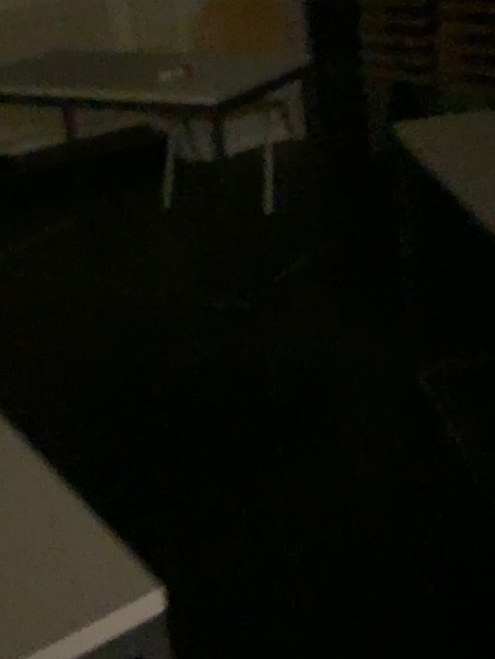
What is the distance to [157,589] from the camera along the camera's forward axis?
1039 mm

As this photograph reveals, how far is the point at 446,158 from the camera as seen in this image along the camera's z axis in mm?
2149

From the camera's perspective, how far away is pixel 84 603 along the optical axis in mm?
985

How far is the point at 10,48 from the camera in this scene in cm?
465

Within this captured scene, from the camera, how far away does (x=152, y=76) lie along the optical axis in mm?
3431

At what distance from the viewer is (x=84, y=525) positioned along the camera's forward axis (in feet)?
3.60
